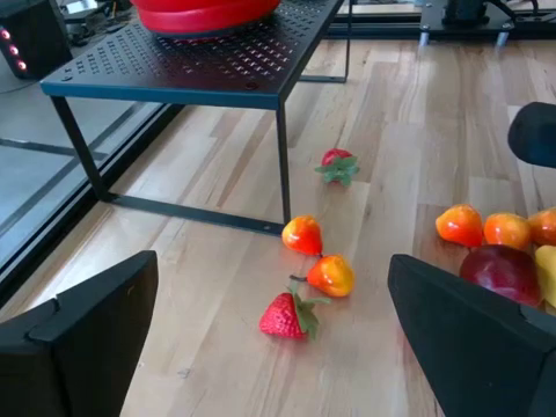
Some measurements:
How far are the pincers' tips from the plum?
about 20.4 cm

